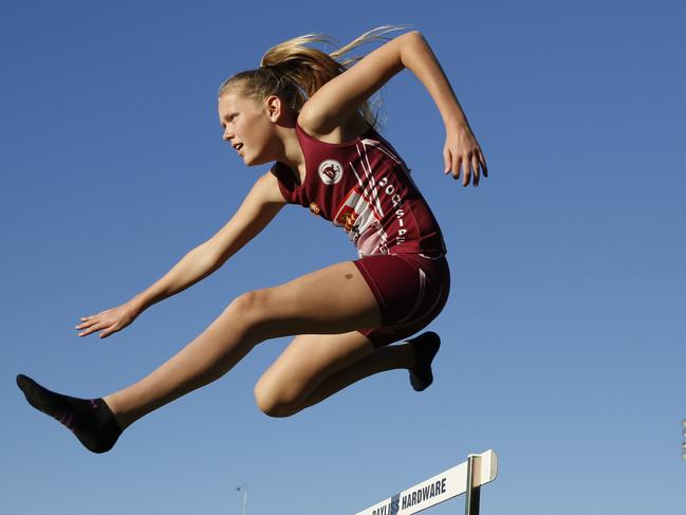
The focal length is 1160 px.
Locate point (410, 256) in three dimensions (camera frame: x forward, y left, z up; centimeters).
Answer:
(561, -33, 1)

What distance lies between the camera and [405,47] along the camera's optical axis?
550 centimetres

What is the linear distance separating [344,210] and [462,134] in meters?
0.96

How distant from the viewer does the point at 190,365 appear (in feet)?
16.6

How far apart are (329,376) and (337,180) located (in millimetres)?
1277

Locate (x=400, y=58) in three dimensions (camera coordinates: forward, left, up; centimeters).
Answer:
(555, -27, 95)

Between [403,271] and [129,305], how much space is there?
1.75 m

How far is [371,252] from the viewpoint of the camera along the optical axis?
5.86 metres

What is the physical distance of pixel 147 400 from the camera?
509 centimetres

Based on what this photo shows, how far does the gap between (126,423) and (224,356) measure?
524 mm

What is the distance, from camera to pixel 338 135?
579 cm

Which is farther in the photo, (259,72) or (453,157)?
(259,72)

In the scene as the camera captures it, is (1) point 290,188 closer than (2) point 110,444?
No

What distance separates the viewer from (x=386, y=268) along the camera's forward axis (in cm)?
546

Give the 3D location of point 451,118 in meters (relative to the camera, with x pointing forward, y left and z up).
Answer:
(5.22, -0.49, 0.62)

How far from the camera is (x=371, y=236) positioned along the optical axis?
229 inches

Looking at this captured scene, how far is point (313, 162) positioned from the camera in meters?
5.81

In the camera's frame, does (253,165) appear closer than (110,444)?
No

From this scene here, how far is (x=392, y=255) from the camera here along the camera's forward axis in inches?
220

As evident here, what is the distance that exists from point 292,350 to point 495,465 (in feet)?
4.16

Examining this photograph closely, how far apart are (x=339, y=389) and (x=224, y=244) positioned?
105 centimetres
